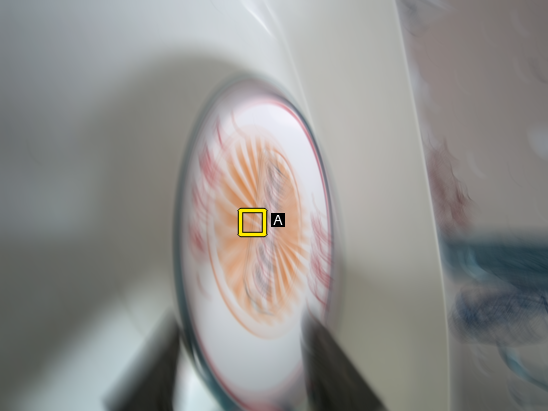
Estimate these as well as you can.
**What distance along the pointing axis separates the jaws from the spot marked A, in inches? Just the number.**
2.3

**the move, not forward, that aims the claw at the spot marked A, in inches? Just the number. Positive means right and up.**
(0.2, 0.3)

